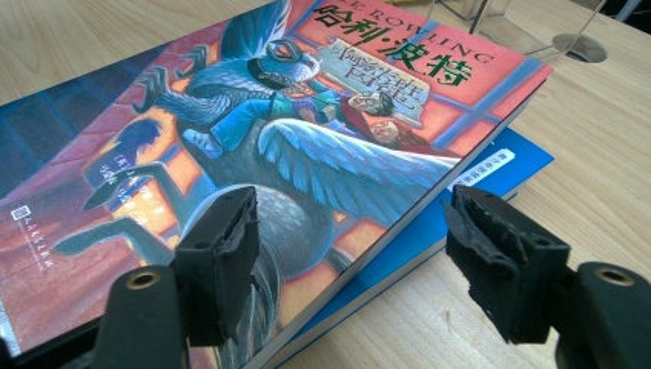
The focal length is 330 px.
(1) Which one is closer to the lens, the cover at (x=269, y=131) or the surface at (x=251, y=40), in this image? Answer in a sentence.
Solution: It looks like the cover at (x=269, y=131) is nearer.
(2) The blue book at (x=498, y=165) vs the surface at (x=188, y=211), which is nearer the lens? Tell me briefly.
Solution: The surface at (x=188, y=211), I think.
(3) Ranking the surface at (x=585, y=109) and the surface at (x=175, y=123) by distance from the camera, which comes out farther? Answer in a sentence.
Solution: That would be the surface at (x=585, y=109).
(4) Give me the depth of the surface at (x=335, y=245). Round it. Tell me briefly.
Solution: 5 in from the camera.
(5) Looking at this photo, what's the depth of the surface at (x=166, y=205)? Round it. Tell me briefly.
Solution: Estimated at 5 in.
